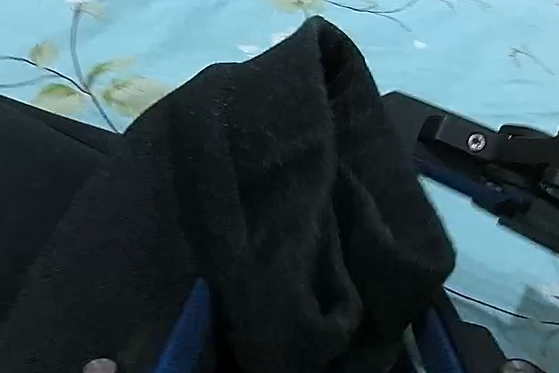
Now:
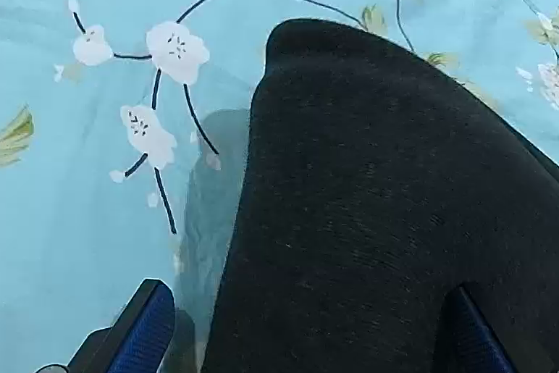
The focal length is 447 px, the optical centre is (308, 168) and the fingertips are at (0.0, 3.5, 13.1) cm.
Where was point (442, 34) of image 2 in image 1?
[126, 41]
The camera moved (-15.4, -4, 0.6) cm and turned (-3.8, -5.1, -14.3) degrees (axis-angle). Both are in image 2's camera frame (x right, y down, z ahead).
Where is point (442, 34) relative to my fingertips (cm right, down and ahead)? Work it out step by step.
Match in image 1: (126, 41)
Lens distortion: too large to triangulate
Depth ~ 26.3 cm
Right of the camera ~ 8.4 cm
Down from the camera ~ -8.4 cm
From the fingertips = (right, down, depth) - fingertips = (8.4, -8.4, 26.3) - (0.0, 3.5, 13.1) = (8.4, -11.9, 13.2) cm
Would closing now pinch that exact spot? no
